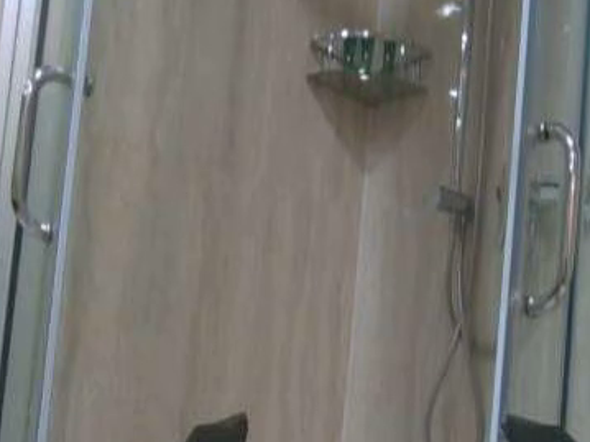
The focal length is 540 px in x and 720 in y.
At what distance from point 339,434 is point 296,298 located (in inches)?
12.19

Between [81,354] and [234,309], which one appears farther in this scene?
[234,309]

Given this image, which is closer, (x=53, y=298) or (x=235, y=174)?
(x=53, y=298)

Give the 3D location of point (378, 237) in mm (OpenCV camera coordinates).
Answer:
(224, 32, 1399)

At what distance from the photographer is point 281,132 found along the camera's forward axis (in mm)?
1353

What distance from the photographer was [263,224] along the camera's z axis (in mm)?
1323

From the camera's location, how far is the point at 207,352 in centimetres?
124.2

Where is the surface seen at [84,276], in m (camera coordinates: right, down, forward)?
(-0.415, 0.084, 1.109)

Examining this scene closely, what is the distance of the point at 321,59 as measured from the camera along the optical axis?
1.402 m

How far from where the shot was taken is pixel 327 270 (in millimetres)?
1417

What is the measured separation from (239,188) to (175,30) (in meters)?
0.295

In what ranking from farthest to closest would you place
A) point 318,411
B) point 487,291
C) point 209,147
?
1. point 318,411
2. point 209,147
3. point 487,291

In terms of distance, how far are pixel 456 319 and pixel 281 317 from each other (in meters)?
0.436

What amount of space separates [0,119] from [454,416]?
3.162 ft

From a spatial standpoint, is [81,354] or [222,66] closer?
[81,354]

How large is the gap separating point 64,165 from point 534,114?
0.519 meters

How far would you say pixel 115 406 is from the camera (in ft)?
3.728

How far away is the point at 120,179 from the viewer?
3.783 feet

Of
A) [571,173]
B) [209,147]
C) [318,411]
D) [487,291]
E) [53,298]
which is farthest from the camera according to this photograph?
[318,411]

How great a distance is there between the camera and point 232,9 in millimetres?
1291

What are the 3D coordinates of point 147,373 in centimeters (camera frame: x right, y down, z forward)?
(-31.2, 24.5, 117.0)

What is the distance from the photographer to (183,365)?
1212mm

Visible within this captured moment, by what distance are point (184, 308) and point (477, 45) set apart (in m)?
0.784
